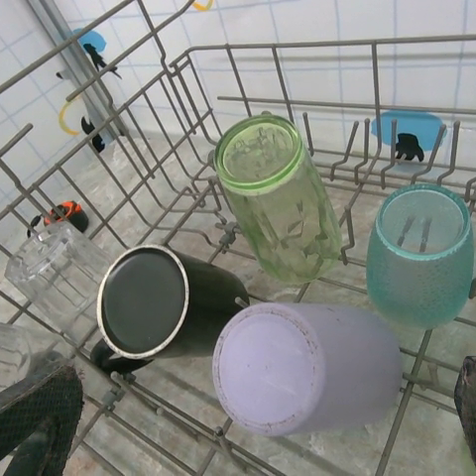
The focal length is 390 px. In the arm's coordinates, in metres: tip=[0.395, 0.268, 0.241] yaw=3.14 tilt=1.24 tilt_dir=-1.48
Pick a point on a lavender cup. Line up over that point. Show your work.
Lavender cup: pixel (305, 367)
Spot straight below the gripper: below the picture
Offset right in the picture: about -0.003 m
Offset up in the picture: about 0.038 m
Picture right, in the arm's axes = (cos(yaw), sin(yaw)) = (cos(3.14), sin(3.14)) = (-1.000, 0.002)
Picture up, in the arm's axes = (-sin(yaw), cos(yaw)) = (-0.002, -1.000)
Move = offset right * picture right + offset up * picture up = -0.003 * (-1.000, 0.002) + 0.038 * (-0.002, -1.000) = (0.003, -0.038) m
Target = tip + move = (0.395, 0.268) + (0.003, -0.038) = (0.398, 0.230) m
Length of the move = sqrt(0.003^2 + (-0.038)^2) = 0.038 m
Already lined up (within 0.02 m)? 0.038 >= 0.02, so no
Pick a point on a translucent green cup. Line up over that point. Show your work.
Translucent green cup: pixel (281, 198)
Spot straight below the gripper: below the picture
Offset right in the picture: about -0.009 m
Offset up in the picture: about 0.150 m
Picture right, in the arm's axes = (cos(yaw), sin(yaw)) = (cos(3.14), sin(3.14)) = (-1.000, 0.002)
Picture up, in the arm's axes = (-sin(yaw), cos(yaw)) = (-0.002, -1.000)
Move = offset right * picture right + offset up * picture up = -0.009 * (-1.000, 0.002) + 0.150 * (-0.002, -1.000) = (0.009, -0.150) m
Target = tip + move = (0.395, 0.268) + (0.009, -0.150) = (0.404, 0.118) m
Length of the move = sqrt(0.009^2 + (-0.150)^2) = 0.150 m
Already lined up (within 0.02 m)? 0.150 >= 0.02, so no
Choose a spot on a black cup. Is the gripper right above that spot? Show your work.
Black cup: pixel (162, 302)
Spot straight below the gripper: below the picture
Offset right in the picture: about -0.102 m
Offset up in the picture: about 0.111 m
Picture right, in the arm's axes = (cos(yaw), sin(yaw)) = (cos(3.14), sin(3.14)) = (-1.000, 0.002)
Picture up, in the arm's axes = (-sin(yaw), cos(yaw)) = (-0.002, -1.000)
Move = offset right * picture right + offset up * picture up = -0.102 * (-1.000, 0.002) + 0.111 * (-0.002, -1.000) = (0.102, -0.111) m
Target = tip + move = (0.395, 0.268) + (0.102, -0.111) = (0.497, 0.157) m
Length of the move = sqrt(0.102^2 + (-0.111)^2) = 0.151 m
Lined up (within 0.02 m)? 0.151 >= 0.02, so no
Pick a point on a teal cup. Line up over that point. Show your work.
Teal cup: pixel (421, 253)
Spot straight below the gripper: below the picture
Offset right in the picture: about 0.066 m
Offset up in the picture: about 0.109 m
Picture right, in the arm's axes = (cos(yaw), sin(yaw)) = (cos(3.14), sin(3.14)) = (-1.000, 0.002)
Picture up, in the arm's axes = (-sin(yaw), cos(yaw)) = (-0.002, -1.000)
Move = offset right * picture right + offset up * picture up = 0.066 * (-1.000, 0.002) + 0.109 * (-0.002, -1.000) = (-0.066, -0.109) m
Target = tip + move = (0.395, 0.268) + (-0.066, -0.109) = (0.329, 0.159) m
Length of the move = sqrt((-0.066)^2 + (-0.109)^2) = 0.127 m
Already lined up (within 0.02 m)? 0.127 >= 0.02, so no
